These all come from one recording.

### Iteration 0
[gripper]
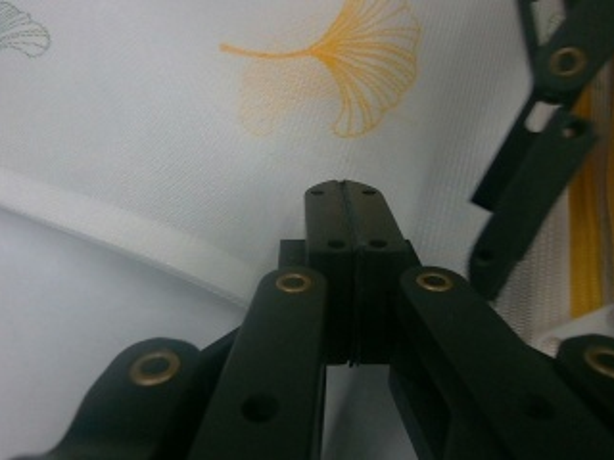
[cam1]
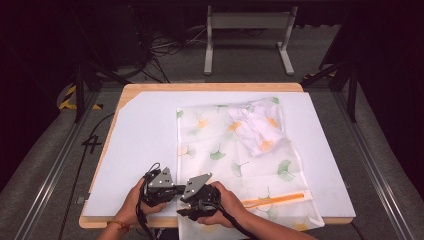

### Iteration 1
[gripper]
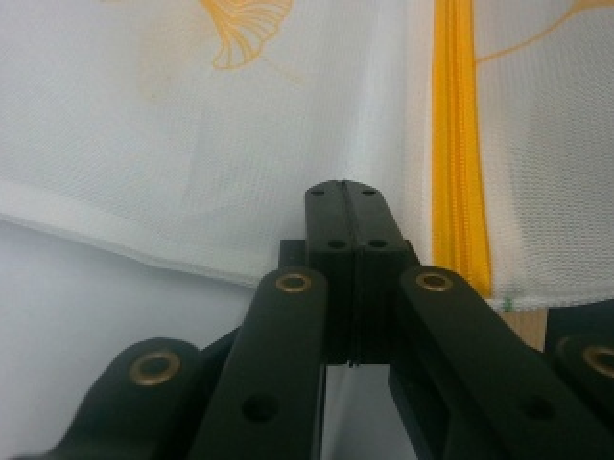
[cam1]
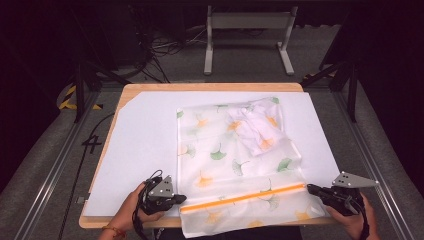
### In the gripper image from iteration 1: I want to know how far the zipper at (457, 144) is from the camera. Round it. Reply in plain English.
About 0.10 metres.

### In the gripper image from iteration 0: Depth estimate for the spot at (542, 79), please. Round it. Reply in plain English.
0.09 metres.

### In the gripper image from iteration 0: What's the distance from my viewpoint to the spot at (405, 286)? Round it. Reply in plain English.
About 0.06 metres from the camera.

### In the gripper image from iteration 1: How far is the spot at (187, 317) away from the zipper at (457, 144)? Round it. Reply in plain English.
Straight line: 0.08 metres.

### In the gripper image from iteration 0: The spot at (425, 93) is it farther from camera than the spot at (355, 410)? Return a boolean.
True

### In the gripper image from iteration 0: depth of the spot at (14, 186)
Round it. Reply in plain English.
Its depth is about 0.11 metres.

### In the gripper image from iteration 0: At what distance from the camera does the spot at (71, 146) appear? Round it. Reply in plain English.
Depth: 0.12 metres.

